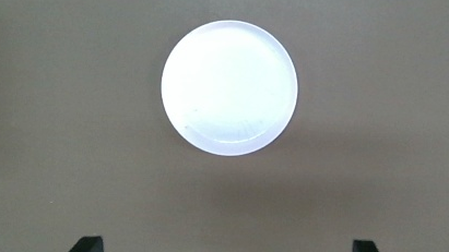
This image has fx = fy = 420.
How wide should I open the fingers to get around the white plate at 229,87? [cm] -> 18.7 cm
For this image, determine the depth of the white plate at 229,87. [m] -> 0.586 m
